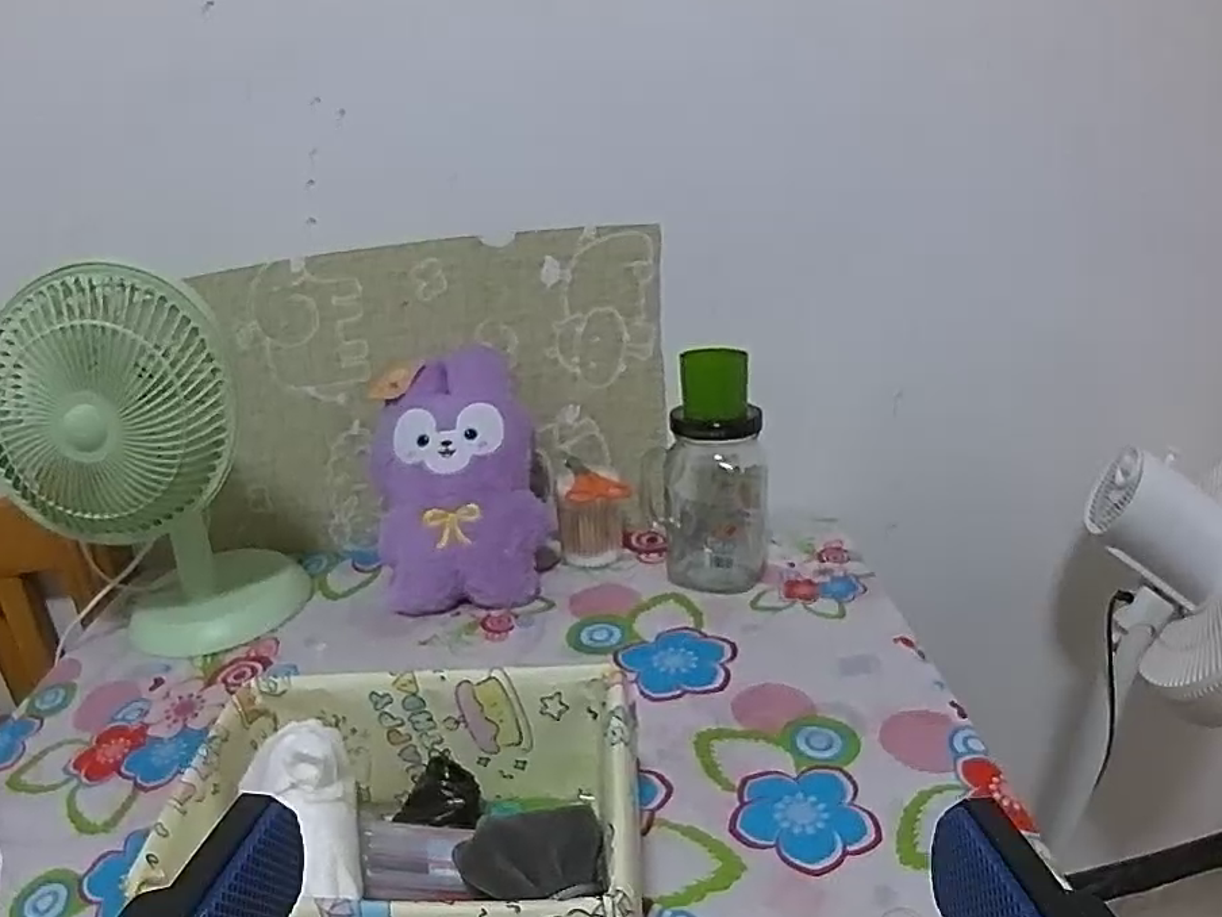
Would cropping away the left half of this picture keep the green fan in view?
A. yes
B. no
B
Does the right side of the frame lie nearer to the green fan than the left side does?
A. no
B. yes
A
